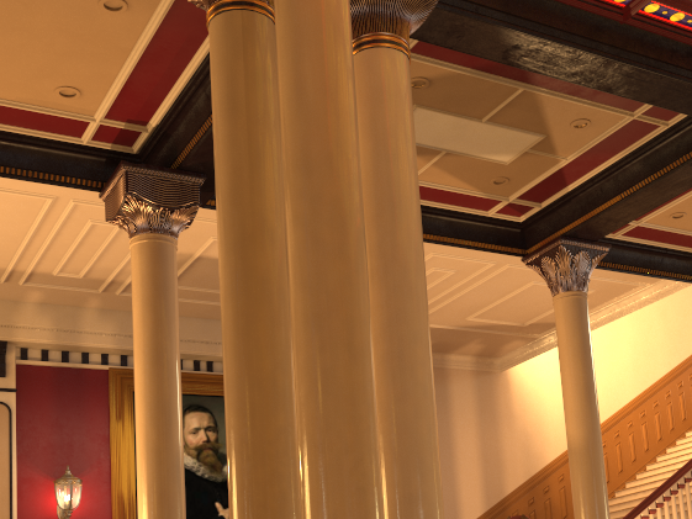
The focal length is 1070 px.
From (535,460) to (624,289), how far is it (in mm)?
3772

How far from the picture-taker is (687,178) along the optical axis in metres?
9.59

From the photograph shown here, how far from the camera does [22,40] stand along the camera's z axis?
787cm

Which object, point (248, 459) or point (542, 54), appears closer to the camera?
point (248, 459)

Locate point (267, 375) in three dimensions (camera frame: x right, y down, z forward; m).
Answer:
(-0.38, 0.57, 5.34)

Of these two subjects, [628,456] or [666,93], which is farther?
[628,456]

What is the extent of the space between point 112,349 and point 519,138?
621 cm

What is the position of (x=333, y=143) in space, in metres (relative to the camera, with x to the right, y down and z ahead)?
(-0.05, -0.50, 4.96)

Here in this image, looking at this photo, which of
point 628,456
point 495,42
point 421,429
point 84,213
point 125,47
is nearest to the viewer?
point 421,429

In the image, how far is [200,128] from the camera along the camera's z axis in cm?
858

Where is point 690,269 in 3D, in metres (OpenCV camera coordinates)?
(3.99, 0.08, 12.30)

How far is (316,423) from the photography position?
14.8ft

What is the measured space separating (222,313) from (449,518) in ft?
34.2

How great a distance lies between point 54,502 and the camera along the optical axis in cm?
1265

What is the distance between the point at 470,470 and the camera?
1564cm

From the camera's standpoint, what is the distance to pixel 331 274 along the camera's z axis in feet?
15.5

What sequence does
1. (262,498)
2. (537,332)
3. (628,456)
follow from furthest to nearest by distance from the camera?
(628,456) → (537,332) → (262,498)

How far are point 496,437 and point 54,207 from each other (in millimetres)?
7959

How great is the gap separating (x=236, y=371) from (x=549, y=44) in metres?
3.48

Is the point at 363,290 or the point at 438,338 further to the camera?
the point at 438,338

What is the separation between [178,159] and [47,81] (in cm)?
112

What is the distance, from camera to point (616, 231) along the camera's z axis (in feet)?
37.8

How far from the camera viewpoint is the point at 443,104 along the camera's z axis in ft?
29.0
